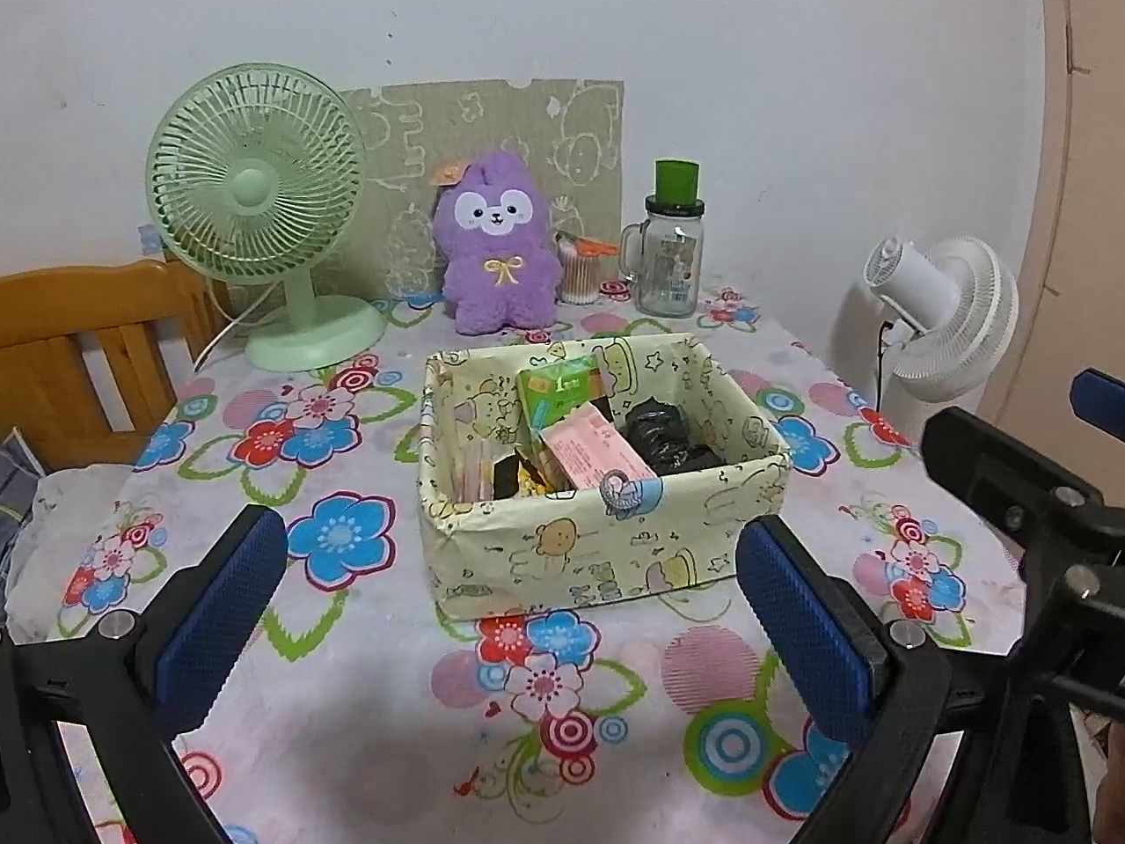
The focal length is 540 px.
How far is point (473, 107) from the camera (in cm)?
63.7
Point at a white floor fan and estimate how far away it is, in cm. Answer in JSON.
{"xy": [950, 298], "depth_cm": 63.7}
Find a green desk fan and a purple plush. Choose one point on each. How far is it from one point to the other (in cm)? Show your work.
Green desk fan: pixel (256, 155), depth ~ 41.8 cm
Purple plush: pixel (491, 223), depth ~ 60.8 cm
Offset across the image ~ 20.4 cm
Depth offset = 60.8 - 41.8 = 19.0 cm
Distance = sqrt(offset across the image**2 + depth offset**2) = sqrt(20.4**2 + 19.0**2) = 27.9 cm
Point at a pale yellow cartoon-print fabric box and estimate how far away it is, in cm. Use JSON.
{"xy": [544, 553], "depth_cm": 25.0}
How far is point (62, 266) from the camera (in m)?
0.61
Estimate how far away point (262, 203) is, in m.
0.43
